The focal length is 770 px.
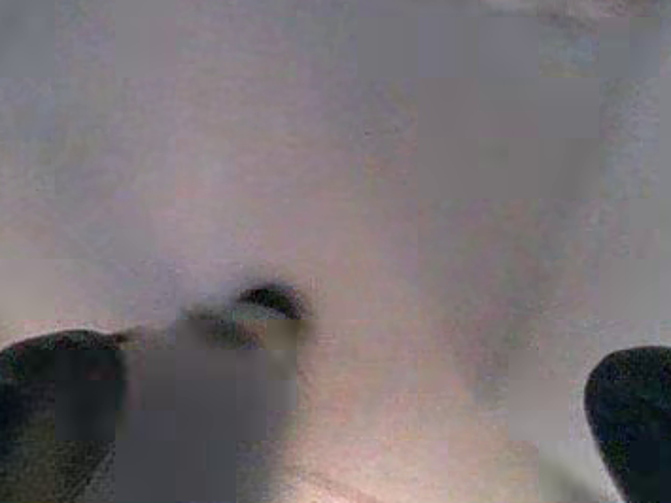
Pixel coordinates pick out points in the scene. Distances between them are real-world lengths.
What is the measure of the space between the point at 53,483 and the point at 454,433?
22.68 inches

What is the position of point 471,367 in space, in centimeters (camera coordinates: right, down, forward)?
(11.1, 9.6, 62.6)

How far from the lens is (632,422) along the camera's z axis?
0.093 m

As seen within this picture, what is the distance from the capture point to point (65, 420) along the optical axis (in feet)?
0.266

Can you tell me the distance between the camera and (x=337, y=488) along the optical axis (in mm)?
625

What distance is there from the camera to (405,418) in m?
0.625

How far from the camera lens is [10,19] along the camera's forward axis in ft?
2.138

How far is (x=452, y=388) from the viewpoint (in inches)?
24.62

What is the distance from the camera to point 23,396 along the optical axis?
75 millimetres

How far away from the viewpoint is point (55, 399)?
0.080 m

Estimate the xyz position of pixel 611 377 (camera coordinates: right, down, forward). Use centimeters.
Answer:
(3.5, 1.6, 9.8)

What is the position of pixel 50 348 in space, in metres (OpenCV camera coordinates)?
(-0.034, 0.012, 0.088)

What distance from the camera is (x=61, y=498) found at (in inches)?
3.11
